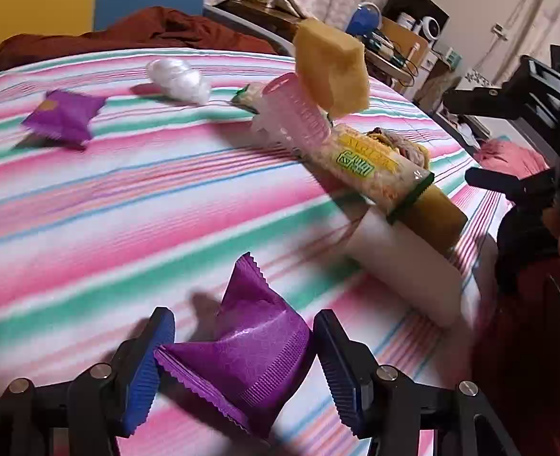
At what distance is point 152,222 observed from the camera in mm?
155

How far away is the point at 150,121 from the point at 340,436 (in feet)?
0.841

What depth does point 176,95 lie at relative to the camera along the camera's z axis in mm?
247

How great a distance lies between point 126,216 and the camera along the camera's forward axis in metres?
0.150

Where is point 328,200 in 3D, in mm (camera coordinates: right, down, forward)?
(39, -22, 232)

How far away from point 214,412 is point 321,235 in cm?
13.3

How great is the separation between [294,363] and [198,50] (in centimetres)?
44.0

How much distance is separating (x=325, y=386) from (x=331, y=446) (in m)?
0.031

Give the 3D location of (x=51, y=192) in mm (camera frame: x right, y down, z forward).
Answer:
(-136, -23, 137)

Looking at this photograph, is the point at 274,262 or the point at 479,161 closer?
the point at 274,262

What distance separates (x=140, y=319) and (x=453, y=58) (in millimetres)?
2913

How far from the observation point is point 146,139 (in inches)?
7.86

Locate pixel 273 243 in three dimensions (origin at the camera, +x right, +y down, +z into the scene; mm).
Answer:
(-4, 10, 179)

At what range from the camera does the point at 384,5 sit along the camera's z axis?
162.1 centimetres

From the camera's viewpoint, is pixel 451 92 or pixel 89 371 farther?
pixel 451 92

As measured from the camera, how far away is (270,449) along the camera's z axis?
9.9cm

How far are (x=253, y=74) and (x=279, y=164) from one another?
0.214 m

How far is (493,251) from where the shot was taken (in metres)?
0.309

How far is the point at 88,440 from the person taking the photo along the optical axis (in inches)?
1.61

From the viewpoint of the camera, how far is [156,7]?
43.4 centimetres

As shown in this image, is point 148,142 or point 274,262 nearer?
point 274,262

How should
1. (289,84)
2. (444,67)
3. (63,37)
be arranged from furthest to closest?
1. (444,67)
2. (63,37)
3. (289,84)

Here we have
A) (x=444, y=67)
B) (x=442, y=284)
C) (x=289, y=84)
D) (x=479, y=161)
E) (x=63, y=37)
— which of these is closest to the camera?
(x=442, y=284)
